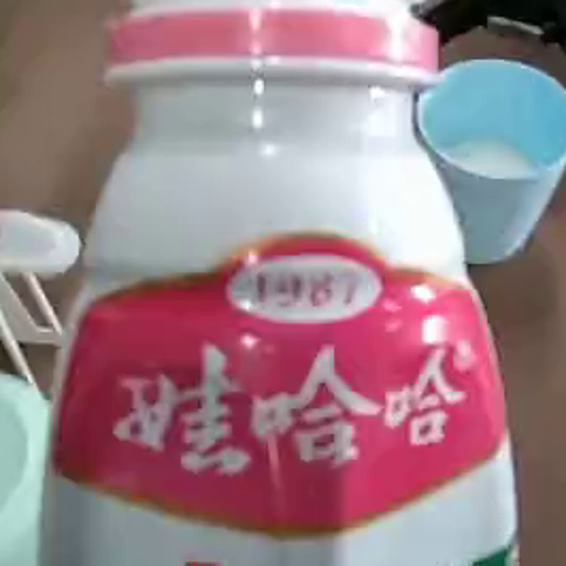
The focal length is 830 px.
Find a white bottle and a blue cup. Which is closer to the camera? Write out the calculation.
White bottle: at (279, 539), depth ≈ 8.3 cm
Blue cup: at (498, 122), depth ≈ 43.0 cm
Comparison: 8.3 < 43.0
Answer: white bottle
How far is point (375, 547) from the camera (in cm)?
8.5
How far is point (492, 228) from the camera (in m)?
0.408
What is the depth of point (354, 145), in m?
0.091
